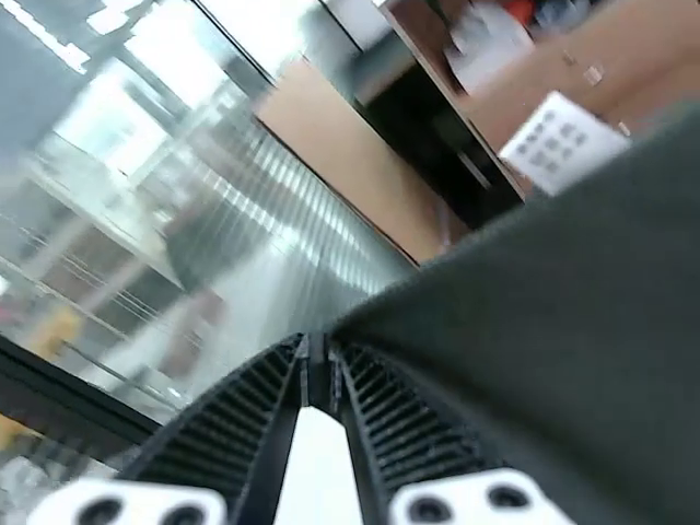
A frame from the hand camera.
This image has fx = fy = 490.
Quick sanity check: point (114,89) more than 50 centimetres out from the camera? yes
Need depth of point (235,177) from the camera. Spell it out. one hundred forty-four centimetres
Distance of point (149,401) from the lens? Spell it out. eighty centimetres
how far away is point (385,441) from the camera in this shot
Spell it out. nine centimetres
Which is nearer to us in this shot, point (520,499) or point (431,24)? point (520,499)
